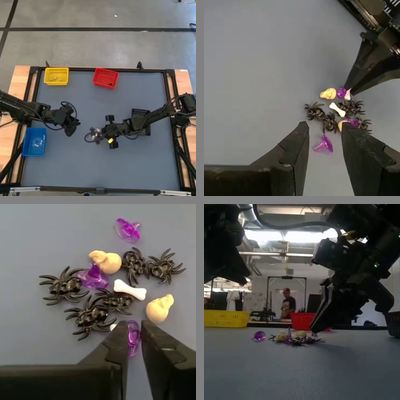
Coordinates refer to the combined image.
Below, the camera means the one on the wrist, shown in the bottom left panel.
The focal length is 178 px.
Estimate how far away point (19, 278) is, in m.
0.12
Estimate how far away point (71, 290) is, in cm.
12.3
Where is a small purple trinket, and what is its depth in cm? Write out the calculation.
Pixel: (133, 337)
Edge pixels: (133, 320), (135, 353)
Size in the image = sqrt((135 - 133)**2 + (353 - 320)**2) = 33 px
Actual size ~ 2.3 cm
Distance from the camera = focal length * actual size / size in the image = 178 * 2.3 / 33 = 12.4 cm
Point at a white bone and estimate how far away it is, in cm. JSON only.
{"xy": [129, 289], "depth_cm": 12.8}
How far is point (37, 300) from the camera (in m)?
0.12
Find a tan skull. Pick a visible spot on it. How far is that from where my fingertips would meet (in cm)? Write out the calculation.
Where the fingertips would meet: at (134, 332), depth ~ 10.9 cm
Tan skull: at (159, 308), depth ~ 12.1 cm
Ahead = object depth - fingertip depth = 12.1 - 10.9 = 1.2 cm
Right of the fingertips ~ 1.8 cm
Down from the fingertips ~ -1.4 cm
Distance = sqrt(ahead**2 + right**2 + down**2) = sqrt(1.2**2 + 1.8**2 + (-1.4)**2) = 2.6 cm
